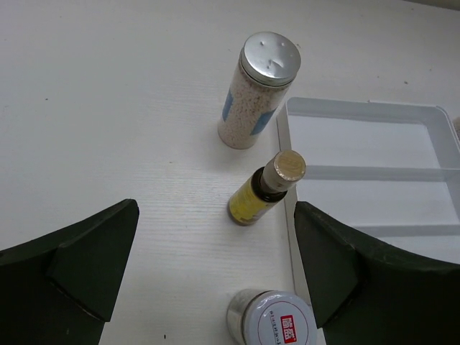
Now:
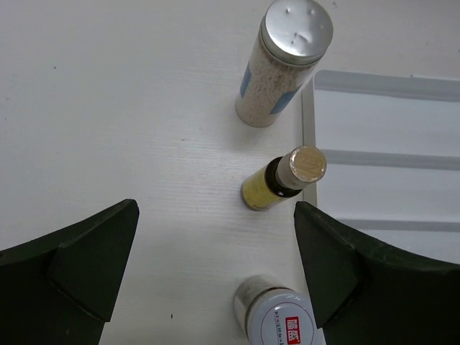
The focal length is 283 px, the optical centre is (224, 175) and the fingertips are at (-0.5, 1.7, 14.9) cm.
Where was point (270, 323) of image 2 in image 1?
[266, 323]
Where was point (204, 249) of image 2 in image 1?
[195, 265]
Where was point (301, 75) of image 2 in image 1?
[276, 96]
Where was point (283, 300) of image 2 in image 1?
[277, 300]
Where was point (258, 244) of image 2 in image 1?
[246, 257]
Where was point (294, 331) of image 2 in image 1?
[289, 330]
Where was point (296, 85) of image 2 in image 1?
[273, 106]
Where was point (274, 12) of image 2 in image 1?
[250, 44]
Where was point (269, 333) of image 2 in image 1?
[266, 333]
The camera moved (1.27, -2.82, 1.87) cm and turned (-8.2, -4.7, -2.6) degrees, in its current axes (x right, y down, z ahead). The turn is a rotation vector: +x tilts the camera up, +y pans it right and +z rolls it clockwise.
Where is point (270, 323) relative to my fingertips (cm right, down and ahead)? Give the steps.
Same point in image 1: (266, 323)
Lens distortion: small
Without the rotation = (266, 323) rotated by (8.2, 4.7, 2.6) degrees = (281, 278)
Parallax in y = 278 - 323 = -45 px
Pixels from centre = 278 - 175 = 103 px
Depth = (focal length × move down - pixels from centre × move ahead) / parallax = (283 × (-2.82) - 103 × 1.87) / (-45) = (-798.06 - 192.61) / (-45) = -990.67 / (-45) = 22.0 cm
Right of the camera = (x - centre x) × depth / focal length = (270 - 224) × 22.0 / 283 = 3.6 cm
Down from the camera = (y - centre y) × depth / focal length = (323 - 175) × 22.0 / 283 = 11.5 cm
Offset = (right, down, depth) - fingertips = (3.6, 11.5, 22.0) - (-0.5, 1.7, 14.9) = (4.1, 9.8, 7.1) cm
If I closed now, would that point be between the fingertips? no
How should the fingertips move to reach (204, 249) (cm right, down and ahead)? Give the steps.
Same point in image 1: (195, 265)
Lens distortion: small
Without the rotation = (195, 265) rotated by (8.2, 4.7, 2.6) degrees = (216, 221)
Parallax in y = 221 - 249 = -28 px
Pixels from centre = 221 - 175 = 46 px
Depth = (focal length × move down - pixels from centre × move ahead) / parallax = (283 × (-2.82) - 46 × 1.87) / (-28) = (-798.06 - 86.02) / (-28) = -884.08 / (-28) = 31.6 cm
Right of the camera = (x - centre x) × depth / focal length = (204 - 224) × 31.6 / 283 = -2.2 cm
Down from the camera = (y - centre y) × depth / focal length = (249 - 175) × 31.6 / 283 = 8.3 cm
Offset = (right, down, depth) - fingertips = (-2.2, 8.3, 31.6) - (-0.5, 1.7, 14.9) = (-1.7, 6.6, 16.7) cm
If I closed now, would that point be between the fingertips? no
